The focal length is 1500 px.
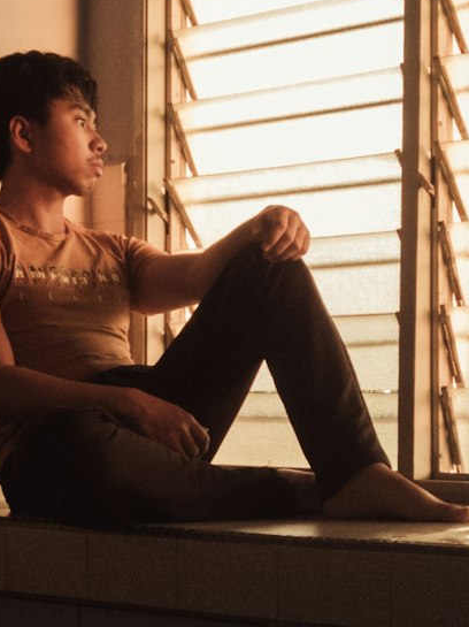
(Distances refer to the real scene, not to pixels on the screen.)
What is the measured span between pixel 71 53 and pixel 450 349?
1288mm

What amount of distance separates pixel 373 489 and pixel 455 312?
555mm

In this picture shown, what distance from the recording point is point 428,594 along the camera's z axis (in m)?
2.17

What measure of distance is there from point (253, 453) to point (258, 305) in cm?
67

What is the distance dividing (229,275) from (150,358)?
2.52ft

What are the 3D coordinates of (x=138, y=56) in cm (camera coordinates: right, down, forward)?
(-23, -63, 370)

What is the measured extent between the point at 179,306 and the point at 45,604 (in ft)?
2.65

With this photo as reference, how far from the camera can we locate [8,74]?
3.37m

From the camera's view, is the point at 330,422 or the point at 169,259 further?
the point at 169,259

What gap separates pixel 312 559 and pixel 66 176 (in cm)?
134

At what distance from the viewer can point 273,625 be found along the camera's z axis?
2.42m

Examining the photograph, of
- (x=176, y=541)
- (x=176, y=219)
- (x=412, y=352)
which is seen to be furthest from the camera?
(x=176, y=219)

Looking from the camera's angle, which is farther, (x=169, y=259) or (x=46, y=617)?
(x=169, y=259)

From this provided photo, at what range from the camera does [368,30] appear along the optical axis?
3.28 metres

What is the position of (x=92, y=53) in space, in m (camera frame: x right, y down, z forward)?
(-0.36, -0.65, 3.79)

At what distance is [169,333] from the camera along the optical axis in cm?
367

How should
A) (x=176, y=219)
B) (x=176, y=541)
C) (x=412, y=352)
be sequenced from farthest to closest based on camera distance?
(x=176, y=219) > (x=412, y=352) > (x=176, y=541)

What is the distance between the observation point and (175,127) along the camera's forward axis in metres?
3.69

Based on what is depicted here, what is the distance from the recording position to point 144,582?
8.56 feet

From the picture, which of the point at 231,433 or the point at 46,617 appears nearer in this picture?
the point at 46,617

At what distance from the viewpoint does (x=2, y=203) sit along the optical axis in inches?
133

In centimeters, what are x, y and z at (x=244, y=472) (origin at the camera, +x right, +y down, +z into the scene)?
(2, 30, 280)

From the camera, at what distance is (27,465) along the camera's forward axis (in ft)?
9.14
